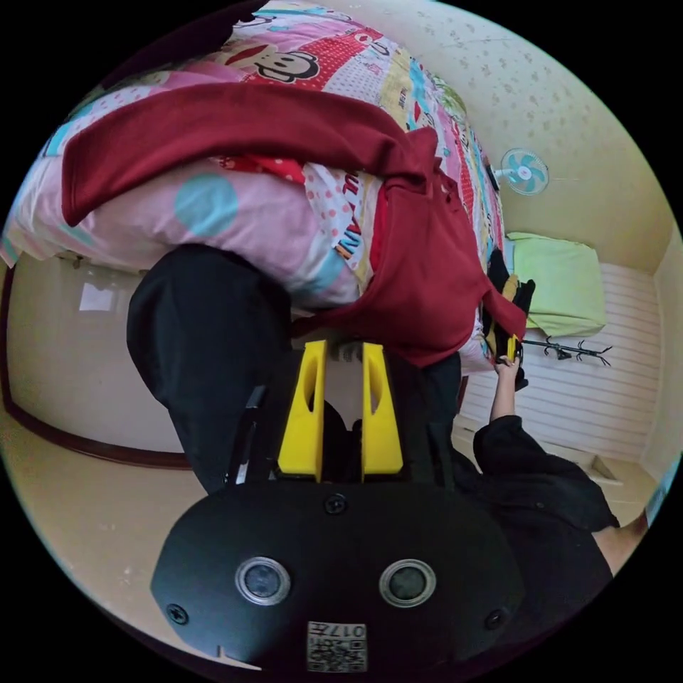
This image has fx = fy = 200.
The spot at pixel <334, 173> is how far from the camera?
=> 191mm
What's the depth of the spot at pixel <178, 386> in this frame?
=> 145mm
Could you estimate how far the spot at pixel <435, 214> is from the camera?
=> 289mm
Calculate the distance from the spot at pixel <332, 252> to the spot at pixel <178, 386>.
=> 217mm
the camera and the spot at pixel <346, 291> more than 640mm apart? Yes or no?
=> No
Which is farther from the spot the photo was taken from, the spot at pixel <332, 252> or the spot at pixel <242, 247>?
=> The spot at pixel <332, 252>
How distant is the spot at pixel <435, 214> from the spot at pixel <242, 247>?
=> 318mm
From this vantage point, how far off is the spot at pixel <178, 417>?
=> 153mm
